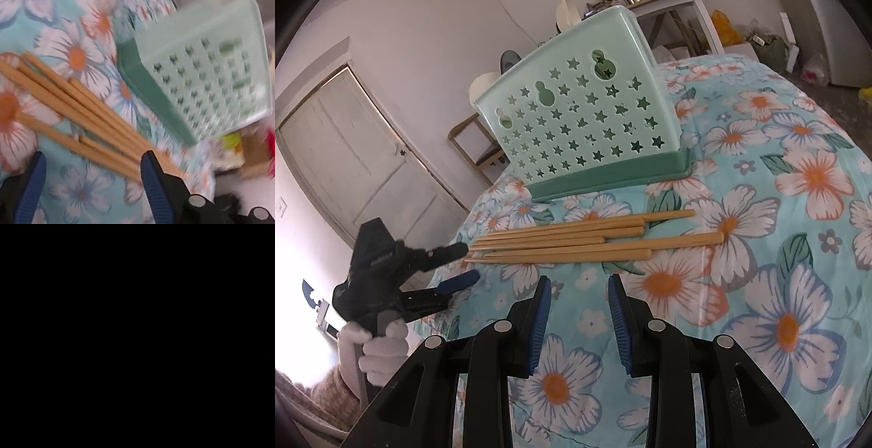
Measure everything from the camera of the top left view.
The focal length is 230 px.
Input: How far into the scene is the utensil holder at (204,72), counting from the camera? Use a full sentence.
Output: Relative to the camera, the utensil holder at (204,72) sits at a depth of 0.213 m.
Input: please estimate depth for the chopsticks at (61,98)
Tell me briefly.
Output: The chopsticks at (61,98) sit 0.126 m from the camera.
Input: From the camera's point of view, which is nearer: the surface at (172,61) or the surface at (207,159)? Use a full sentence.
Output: From the camera's viewpoint, the closer of the surface at (172,61) and the surface at (207,159) is the surface at (172,61).
